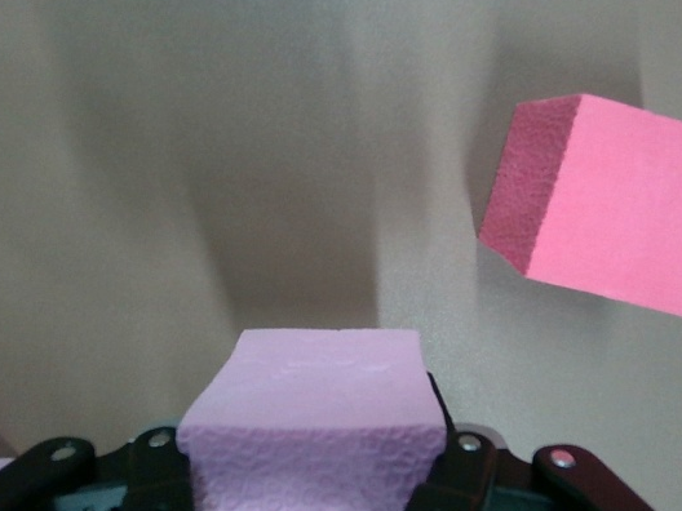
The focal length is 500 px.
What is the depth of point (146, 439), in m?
0.114
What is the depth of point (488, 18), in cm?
19.9
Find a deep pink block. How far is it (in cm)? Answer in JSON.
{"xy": [619, 205], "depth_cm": 15.3}
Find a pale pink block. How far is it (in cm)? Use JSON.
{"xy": [309, 423], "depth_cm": 10.9}
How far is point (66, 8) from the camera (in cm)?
19.5
